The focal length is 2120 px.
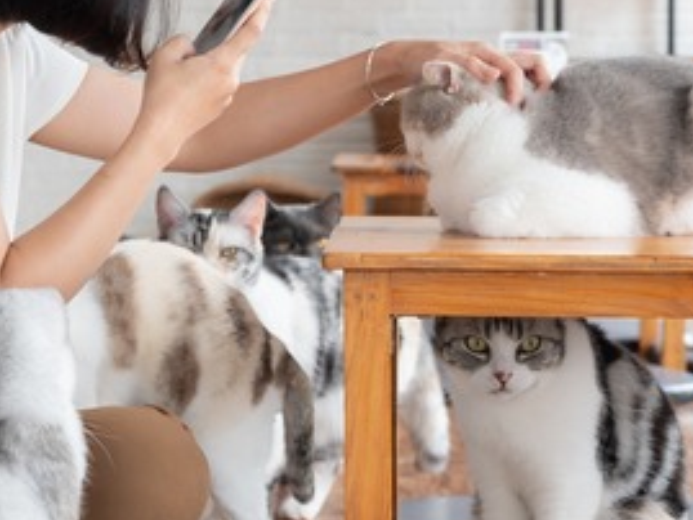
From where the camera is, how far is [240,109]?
283cm

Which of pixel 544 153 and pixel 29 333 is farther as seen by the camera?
pixel 544 153

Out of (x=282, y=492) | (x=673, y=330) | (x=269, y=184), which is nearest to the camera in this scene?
(x=282, y=492)

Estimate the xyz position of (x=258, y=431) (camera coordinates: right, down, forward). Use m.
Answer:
(-0.12, 0.23, 2.86)

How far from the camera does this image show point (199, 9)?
7.57 m

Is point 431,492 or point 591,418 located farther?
point 431,492

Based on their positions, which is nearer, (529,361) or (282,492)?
(529,361)

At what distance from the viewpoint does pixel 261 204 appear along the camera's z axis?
3.67 metres

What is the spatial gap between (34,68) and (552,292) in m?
0.79

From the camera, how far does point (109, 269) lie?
9.86 feet

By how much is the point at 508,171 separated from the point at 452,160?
0.09 meters

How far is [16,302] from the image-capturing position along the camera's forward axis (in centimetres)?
213

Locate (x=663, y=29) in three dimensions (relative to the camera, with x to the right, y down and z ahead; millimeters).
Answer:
(1099, -801, 7480)

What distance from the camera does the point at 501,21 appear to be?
7.51 m

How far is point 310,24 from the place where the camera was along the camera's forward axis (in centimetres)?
751

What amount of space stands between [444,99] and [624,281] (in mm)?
409

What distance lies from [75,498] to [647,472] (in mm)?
899

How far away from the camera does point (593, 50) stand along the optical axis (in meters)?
7.54

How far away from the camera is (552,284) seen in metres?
2.42

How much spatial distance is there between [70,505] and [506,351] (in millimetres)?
702

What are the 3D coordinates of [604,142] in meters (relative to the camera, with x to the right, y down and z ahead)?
(0.32, -0.15, 2.69)

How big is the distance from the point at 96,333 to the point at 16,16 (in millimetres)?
706

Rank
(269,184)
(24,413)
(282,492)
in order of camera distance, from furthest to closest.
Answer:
(269,184) > (282,492) > (24,413)
